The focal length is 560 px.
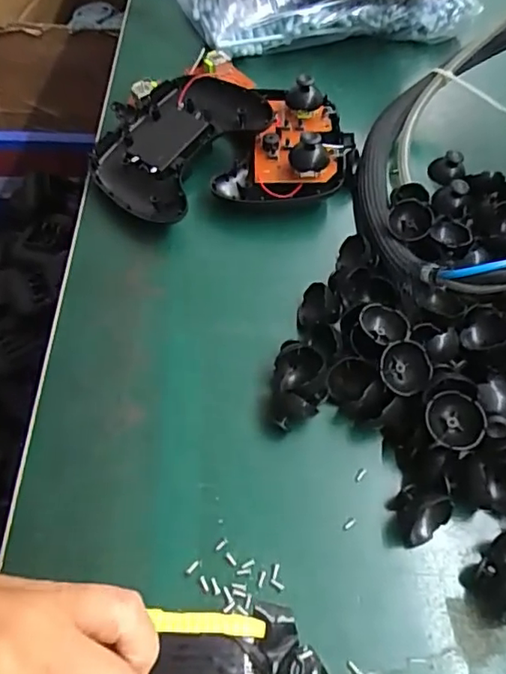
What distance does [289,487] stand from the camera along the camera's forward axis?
0.288m

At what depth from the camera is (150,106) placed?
397mm

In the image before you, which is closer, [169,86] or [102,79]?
[169,86]

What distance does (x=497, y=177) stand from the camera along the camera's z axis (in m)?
0.392

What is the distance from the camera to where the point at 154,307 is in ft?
1.090

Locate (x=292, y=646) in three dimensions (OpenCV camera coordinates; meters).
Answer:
(0.016, 0.129, 0.254)

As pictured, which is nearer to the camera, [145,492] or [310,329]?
[145,492]

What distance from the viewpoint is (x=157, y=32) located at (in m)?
0.511

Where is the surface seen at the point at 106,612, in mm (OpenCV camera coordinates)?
(-48, 90, 194)

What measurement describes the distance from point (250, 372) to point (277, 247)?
0.096 metres

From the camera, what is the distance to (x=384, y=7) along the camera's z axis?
1.491 feet

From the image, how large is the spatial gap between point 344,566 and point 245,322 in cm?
13.6

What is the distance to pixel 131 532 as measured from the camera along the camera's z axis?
0.270 metres

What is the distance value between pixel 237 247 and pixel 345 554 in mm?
189

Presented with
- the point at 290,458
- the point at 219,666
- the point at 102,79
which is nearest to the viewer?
the point at 219,666

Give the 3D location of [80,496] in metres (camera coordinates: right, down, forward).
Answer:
(-0.082, 0.075, 0.275)

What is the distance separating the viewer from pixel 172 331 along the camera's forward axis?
1.066 ft

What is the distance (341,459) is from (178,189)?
193 mm

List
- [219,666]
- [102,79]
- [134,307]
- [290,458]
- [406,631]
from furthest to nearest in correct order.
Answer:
[102,79], [134,307], [290,458], [406,631], [219,666]

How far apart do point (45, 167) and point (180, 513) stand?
0.807m

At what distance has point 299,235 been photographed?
37.3 centimetres

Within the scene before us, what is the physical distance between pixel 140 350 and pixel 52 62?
87.3 cm
